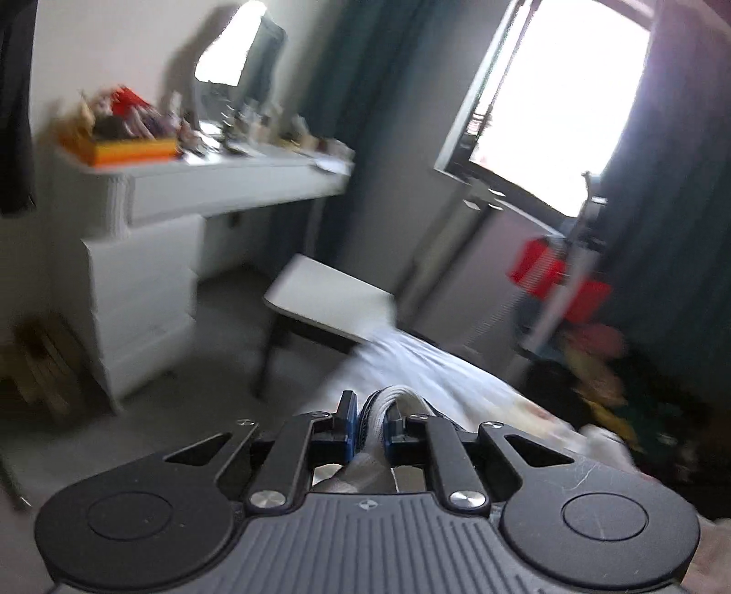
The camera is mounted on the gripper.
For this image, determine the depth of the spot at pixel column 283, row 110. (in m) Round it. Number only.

1.4

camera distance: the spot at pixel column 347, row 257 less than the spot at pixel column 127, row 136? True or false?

False.

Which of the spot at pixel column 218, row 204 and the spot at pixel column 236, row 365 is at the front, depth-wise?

spot at pixel column 218, row 204

